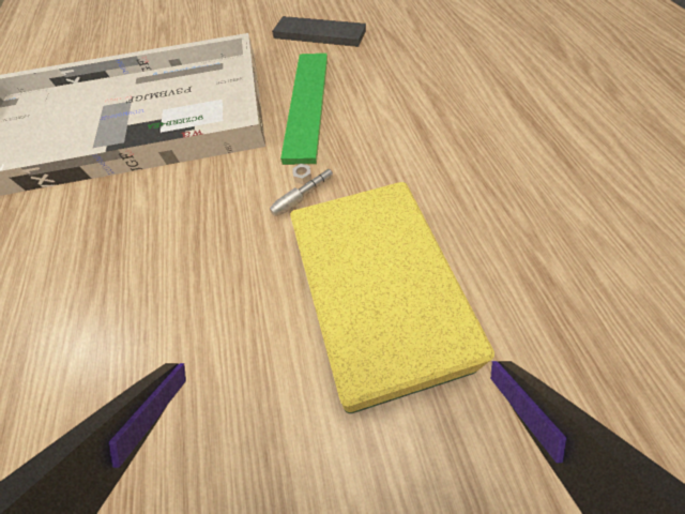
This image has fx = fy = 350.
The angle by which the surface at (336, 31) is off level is 1 degree.
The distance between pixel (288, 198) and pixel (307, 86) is 5.1 inches.
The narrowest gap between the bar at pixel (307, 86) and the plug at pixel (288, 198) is 0.6 inches.
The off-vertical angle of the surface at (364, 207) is 90 degrees.
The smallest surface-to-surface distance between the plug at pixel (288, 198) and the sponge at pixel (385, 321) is 0.9 inches.
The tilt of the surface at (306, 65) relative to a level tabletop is 0 degrees.
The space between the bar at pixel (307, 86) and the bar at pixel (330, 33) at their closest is 1.0 inches.
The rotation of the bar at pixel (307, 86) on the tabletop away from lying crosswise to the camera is 88 degrees.
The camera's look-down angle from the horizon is 59 degrees.
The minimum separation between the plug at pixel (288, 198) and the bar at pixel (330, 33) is 6.8 inches.
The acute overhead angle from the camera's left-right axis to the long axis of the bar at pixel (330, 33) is 16 degrees.
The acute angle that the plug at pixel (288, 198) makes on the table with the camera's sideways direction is 41 degrees.
